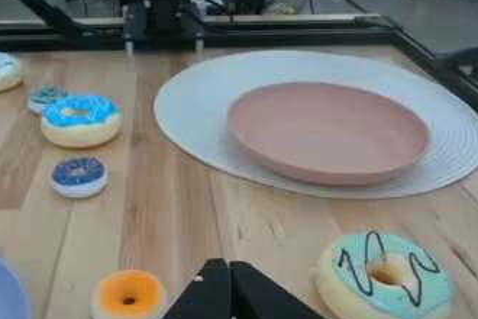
the pink plate at column 323, row 131 distance from the orange donut at column 131, row 300:
29 cm
distance from camera to the pink plate at column 323, row 131:
49 cm
object width the blue-iced donut at column 83, row 116:
8 cm
depth at the orange donut at column 131, row 300:
30 cm
